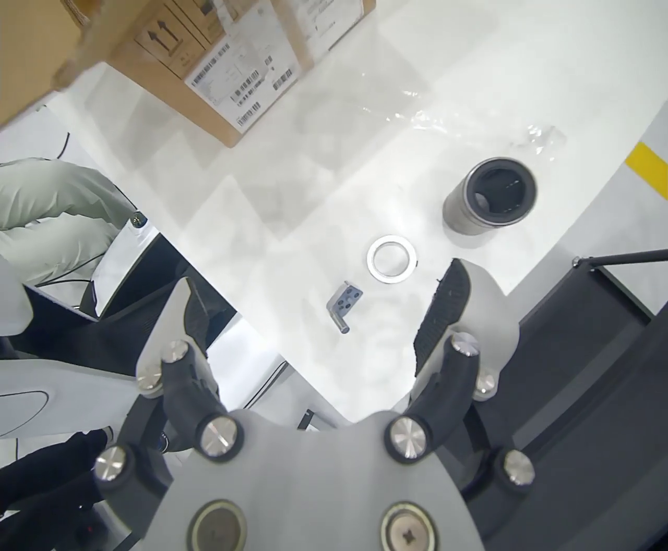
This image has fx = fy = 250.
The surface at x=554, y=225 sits 0.219 meters from the camera.
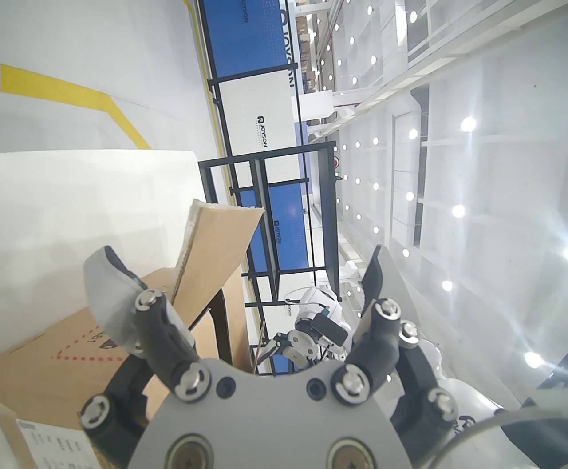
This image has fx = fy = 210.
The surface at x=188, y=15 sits 2.224 meters from the camera.
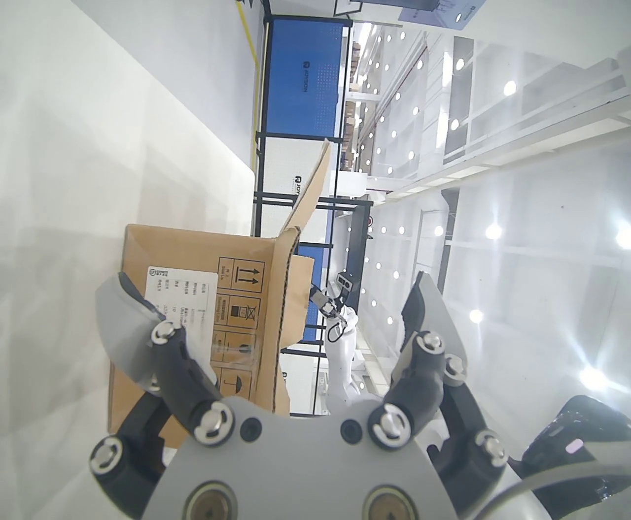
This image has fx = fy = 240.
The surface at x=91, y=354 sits 0.208 meters from the camera.
